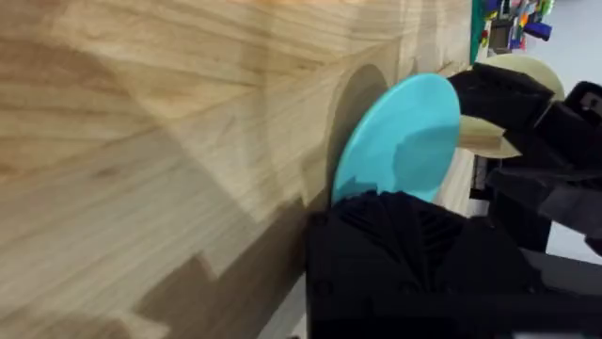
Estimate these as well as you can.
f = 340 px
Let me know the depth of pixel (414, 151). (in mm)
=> I'd estimate 201 mm.
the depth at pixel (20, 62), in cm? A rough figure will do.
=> About 6 cm.
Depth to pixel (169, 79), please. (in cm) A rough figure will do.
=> It's about 9 cm away.
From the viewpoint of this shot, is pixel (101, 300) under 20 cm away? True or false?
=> true
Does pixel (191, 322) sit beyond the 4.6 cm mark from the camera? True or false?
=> true
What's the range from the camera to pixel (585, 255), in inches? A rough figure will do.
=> The depth is 84 in.
